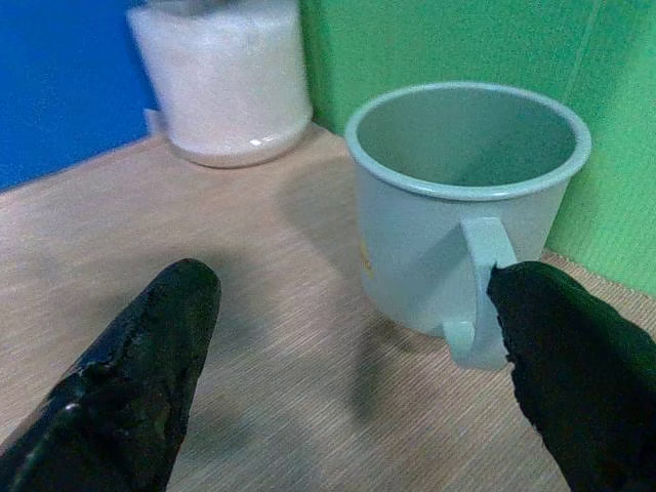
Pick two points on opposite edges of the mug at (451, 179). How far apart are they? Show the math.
Physical size ~ 11.2 cm
Edges: (395, 321), (490, 84)
Size in pixels = sqrt((490 - 395)**2 + (321 - 84)**2) = 255 px
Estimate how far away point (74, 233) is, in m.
0.260
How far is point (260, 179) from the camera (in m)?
0.294
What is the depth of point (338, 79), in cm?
30.6
